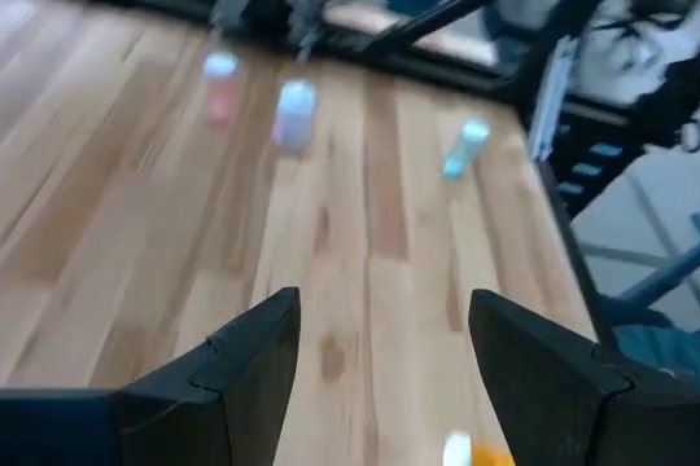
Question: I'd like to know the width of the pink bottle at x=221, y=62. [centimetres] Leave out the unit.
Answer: 2.9

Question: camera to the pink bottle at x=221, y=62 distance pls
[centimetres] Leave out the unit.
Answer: 38.2

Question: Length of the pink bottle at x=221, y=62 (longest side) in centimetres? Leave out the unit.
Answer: 6.7

